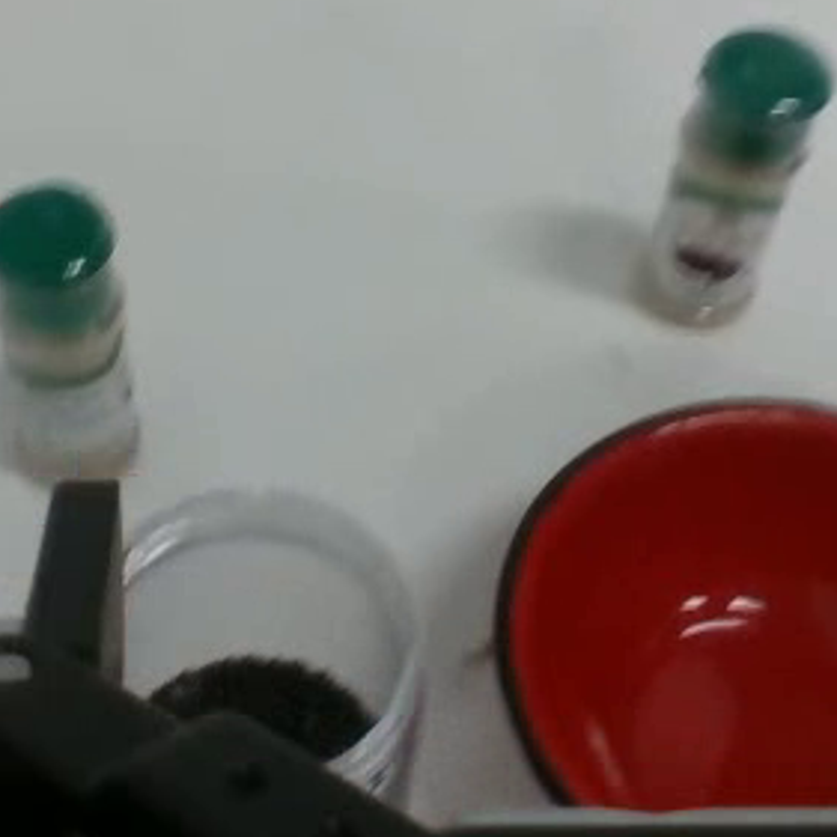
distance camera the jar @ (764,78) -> Somewhere near 0.509 m.
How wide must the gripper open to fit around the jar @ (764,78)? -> 0.032 m
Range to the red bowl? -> The depth is 0.503 m.
